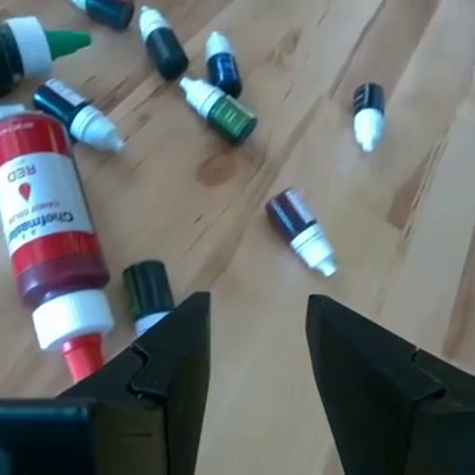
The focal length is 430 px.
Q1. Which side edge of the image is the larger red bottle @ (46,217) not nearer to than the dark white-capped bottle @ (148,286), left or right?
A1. right

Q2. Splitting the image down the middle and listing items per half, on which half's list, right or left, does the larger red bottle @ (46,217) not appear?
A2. right

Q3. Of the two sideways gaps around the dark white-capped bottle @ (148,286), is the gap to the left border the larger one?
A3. no

